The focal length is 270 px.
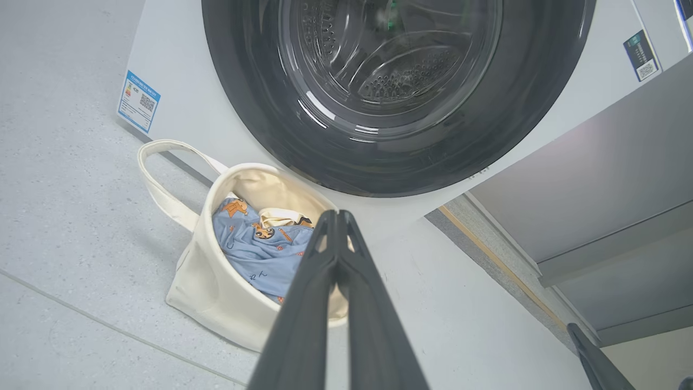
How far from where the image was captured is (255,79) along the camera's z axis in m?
0.406

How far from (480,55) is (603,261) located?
7.974 feet

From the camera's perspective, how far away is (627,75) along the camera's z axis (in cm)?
32.6

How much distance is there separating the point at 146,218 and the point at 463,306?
118.2 cm

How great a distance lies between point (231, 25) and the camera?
0.360 m

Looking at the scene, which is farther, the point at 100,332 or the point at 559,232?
the point at 559,232

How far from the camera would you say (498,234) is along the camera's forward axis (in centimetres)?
175.6

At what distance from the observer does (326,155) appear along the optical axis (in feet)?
1.499

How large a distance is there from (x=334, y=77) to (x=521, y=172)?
64.54 inches

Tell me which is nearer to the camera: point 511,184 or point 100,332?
point 100,332

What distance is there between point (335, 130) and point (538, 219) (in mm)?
2005

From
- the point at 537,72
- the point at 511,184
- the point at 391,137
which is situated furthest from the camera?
the point at 511,184

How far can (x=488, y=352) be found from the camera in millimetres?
1046

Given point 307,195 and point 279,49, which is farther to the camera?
point 307,195

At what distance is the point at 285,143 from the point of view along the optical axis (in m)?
0.448

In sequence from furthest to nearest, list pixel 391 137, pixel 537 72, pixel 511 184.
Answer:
1. pixel 511 184
2. pixel 391 137
3. pixel 537 72

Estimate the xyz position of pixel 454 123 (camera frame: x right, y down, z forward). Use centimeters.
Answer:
(16.7, -9.9, 39.4)

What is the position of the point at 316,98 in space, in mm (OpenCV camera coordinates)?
(-44, -154, 450)

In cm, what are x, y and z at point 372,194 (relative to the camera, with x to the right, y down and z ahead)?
(5.2, 0.9, 47.2)

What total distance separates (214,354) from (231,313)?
0.110 m

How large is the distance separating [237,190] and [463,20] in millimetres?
444

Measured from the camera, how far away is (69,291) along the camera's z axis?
360 mm

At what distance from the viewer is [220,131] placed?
496 mm
